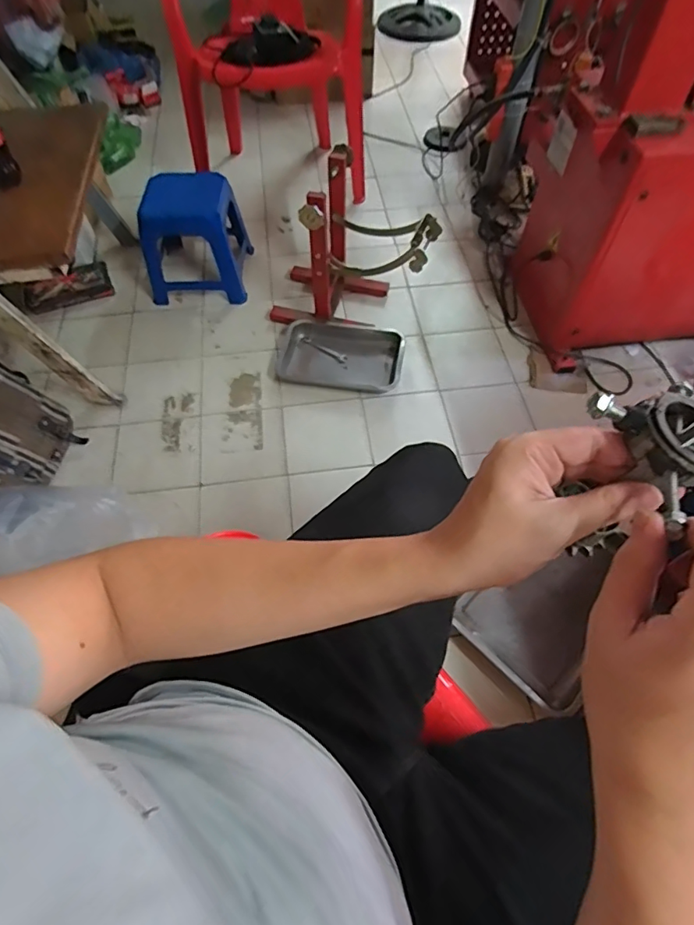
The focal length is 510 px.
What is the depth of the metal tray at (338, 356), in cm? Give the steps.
Opposite edges: (276, 348), (401, 364)
Physical size ≈ 33.1 cm
Apparent size = √((401 − 276)² + (364 − 348)²) = 126 px
Distance = focal length × physical size ÷ apparent size = 510 × 33.1 ÷ 126 = 134.0 cm
